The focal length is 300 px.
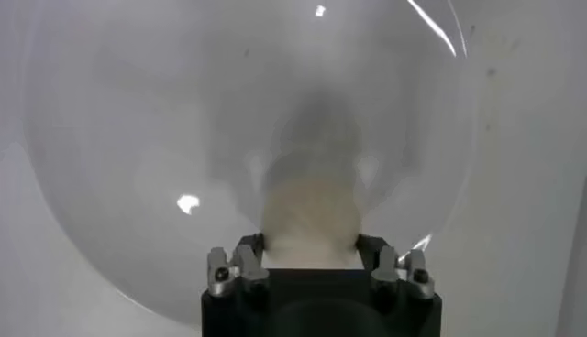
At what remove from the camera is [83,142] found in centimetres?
21.0

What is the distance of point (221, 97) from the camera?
21.9 centimetres

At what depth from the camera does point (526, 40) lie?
0.835 ft

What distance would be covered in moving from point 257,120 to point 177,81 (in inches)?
2.44

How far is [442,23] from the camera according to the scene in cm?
23.3

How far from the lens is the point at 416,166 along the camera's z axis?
9.80 inches

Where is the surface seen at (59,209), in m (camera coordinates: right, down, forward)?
(-0.170, 0.025, 0.215)

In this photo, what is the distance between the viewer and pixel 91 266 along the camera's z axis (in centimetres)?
22.4

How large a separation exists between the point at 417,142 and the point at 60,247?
285 millimetres

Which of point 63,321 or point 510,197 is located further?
point 510,197

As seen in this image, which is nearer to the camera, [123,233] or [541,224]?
[123,233]

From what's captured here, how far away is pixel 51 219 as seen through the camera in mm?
216

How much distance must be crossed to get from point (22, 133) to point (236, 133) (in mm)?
146

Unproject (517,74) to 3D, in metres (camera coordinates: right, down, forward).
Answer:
(0.191, -0.086, 0.257)

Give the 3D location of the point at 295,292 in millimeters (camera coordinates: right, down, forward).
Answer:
(0, 58, 147)

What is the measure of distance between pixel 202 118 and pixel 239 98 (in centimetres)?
3.1

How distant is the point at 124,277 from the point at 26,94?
145 mm

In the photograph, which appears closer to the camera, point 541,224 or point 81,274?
point 81,274

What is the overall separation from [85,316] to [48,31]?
0.204 meters

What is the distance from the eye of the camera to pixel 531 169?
0.893 feet

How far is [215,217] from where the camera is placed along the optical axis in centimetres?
23.0
